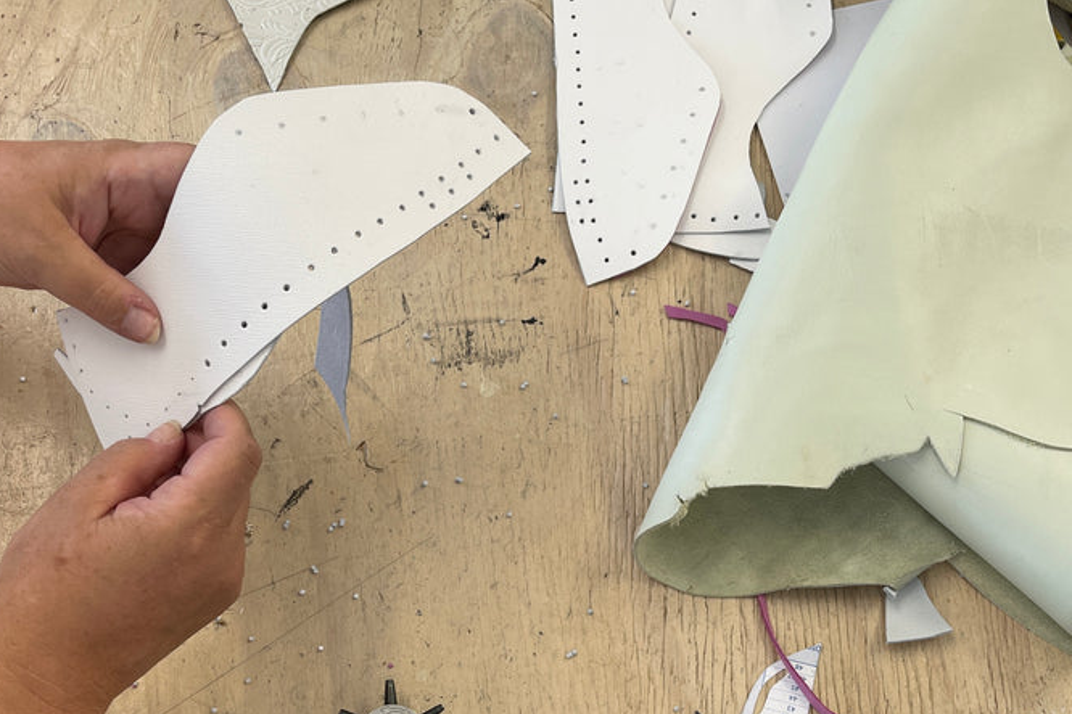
Query: Say which is nearer to the lens: pixel (x=179, y=539) or the pink thread scrap at (x=824, y=708). Answer in JSON.
Result: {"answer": "pixel (x=179, y=539)"}
Query: Say which is nearer to the lens: the white paper scrap at (x=280, y=233) or pixel (x=565, y=264). Answer in JSON.
Result: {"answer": "white paper scrap at (x=280, y=233)"}
Query: Measure the white paper scrap at (x=280, y=233) to the pink thread scrap at (x=824, y=708), straight line. Use centimetres. Answer in JSON.
Result: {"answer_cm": 30}
Query: what is distance of pixel (x=800, y=655) to the camera
Use centimetres. Answer in JSON.
Result: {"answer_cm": 60}
Query: Find the distance between pixel (x=179, y=539) and pixel (x=565, y=264). Use centimetres. Answer in JSON.
Result: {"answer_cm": 23}
Query: Estimate the distance between the camera and pixel (x=911, y=156). Use centimetres. Answer in JSON.
Result: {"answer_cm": 57}
